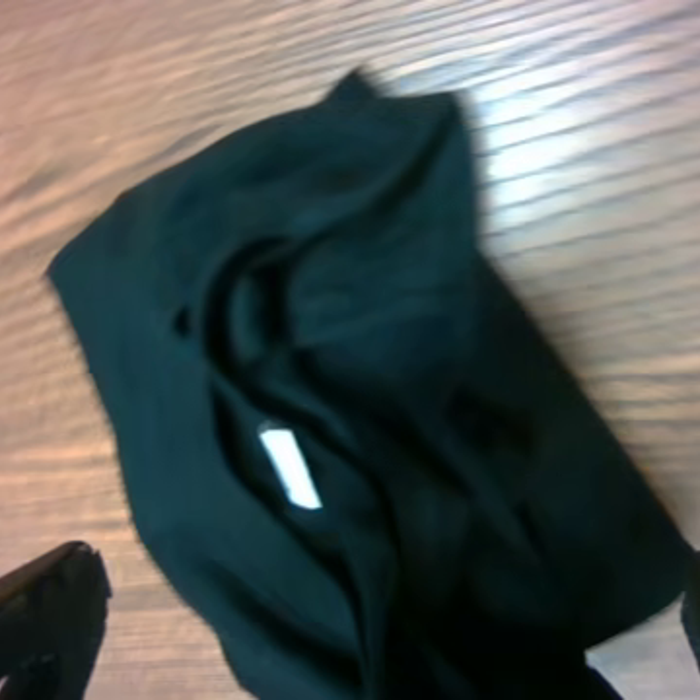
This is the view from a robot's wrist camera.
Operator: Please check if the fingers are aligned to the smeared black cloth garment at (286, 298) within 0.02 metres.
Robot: no
